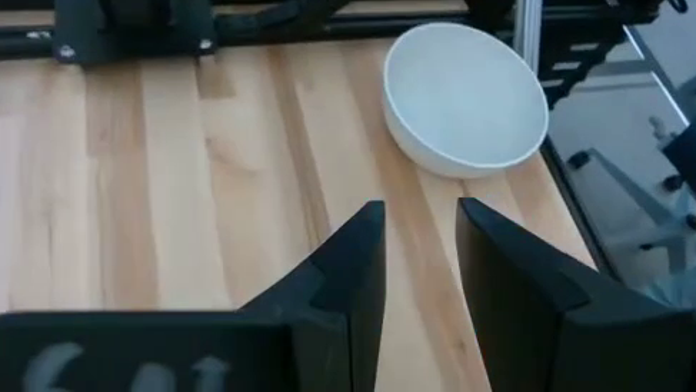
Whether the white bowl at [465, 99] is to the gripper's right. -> Yes.
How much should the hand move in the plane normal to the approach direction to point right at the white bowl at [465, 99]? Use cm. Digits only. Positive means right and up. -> 7.5, -6.3
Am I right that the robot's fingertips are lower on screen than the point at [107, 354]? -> No.
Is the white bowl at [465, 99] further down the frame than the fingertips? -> No.
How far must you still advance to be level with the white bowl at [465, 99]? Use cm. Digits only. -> 34.2
